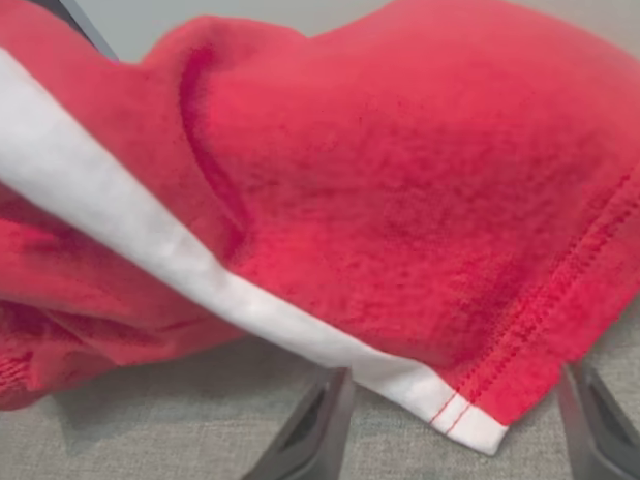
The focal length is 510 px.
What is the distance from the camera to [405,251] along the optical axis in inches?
5.30

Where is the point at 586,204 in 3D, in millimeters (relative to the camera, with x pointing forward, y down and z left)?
(120, -10, -65)

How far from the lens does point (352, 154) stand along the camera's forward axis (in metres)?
0.133

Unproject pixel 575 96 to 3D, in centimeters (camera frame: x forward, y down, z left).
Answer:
(12.1, -3.6, -6.1)

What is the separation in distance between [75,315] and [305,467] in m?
0.122

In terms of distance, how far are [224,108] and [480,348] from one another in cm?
8.7

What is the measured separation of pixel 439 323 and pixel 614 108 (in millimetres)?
70

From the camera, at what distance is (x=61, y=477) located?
0.682 feet

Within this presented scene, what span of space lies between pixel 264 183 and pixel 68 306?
0.219 ft

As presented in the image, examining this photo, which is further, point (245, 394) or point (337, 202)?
point (245, 394)

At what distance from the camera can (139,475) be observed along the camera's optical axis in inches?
7.38

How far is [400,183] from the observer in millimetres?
131

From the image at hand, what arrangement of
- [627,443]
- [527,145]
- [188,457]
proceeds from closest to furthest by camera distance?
[627,443], [527,145], [188,457]

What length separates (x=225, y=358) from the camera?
0.205m

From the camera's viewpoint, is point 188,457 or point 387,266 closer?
point 387,266

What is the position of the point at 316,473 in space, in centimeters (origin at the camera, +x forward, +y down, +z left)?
(7.9, 3.7, 0.1)

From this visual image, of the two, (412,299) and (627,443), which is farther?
(412,299)

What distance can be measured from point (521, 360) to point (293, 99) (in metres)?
0.086

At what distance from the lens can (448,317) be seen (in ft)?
0.427

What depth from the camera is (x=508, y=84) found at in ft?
0.401

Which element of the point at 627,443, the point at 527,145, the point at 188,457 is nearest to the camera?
the point at 627,443

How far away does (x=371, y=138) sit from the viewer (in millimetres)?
130
